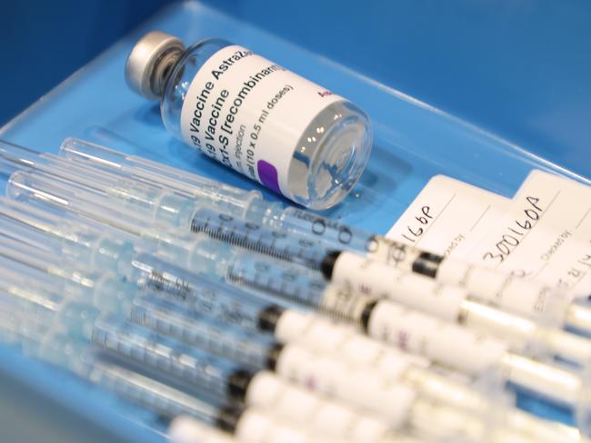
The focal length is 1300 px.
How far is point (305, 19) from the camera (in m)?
0.307
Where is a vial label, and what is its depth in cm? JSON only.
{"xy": [250, 114], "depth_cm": 26.4}
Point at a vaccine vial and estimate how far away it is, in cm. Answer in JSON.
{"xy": [255, 116], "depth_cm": 26.4}
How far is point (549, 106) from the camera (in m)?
0.283
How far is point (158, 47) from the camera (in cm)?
28.2
